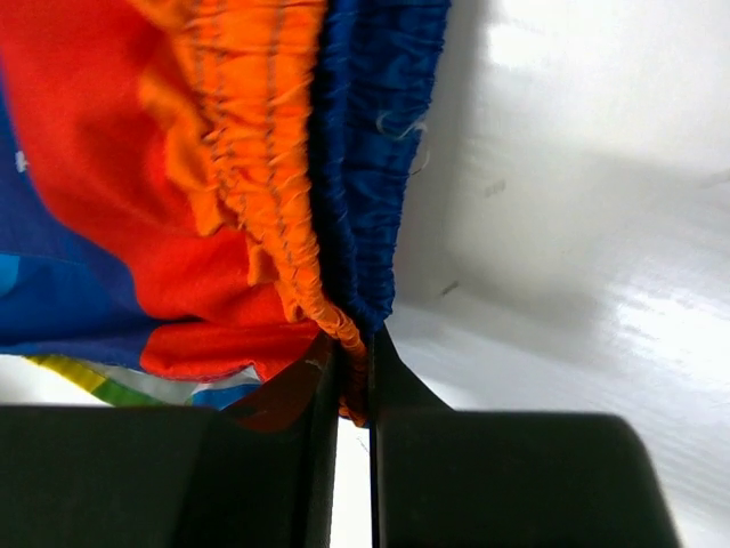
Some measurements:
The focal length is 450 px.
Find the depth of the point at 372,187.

around 11.7 cm

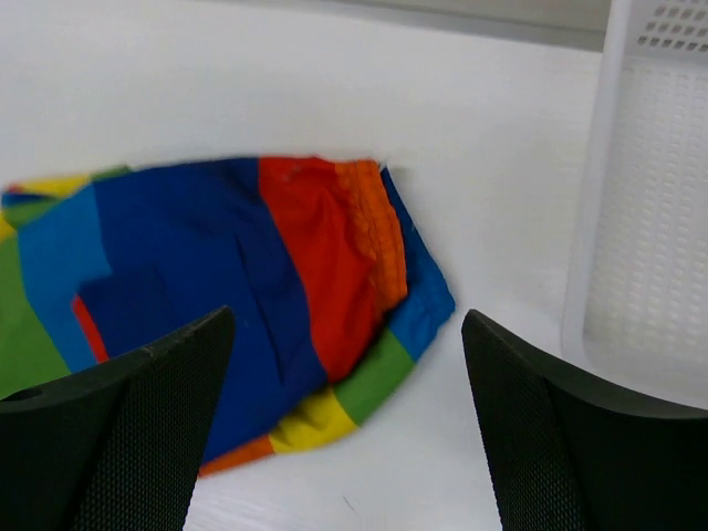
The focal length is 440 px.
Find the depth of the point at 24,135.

around 46.9 cm

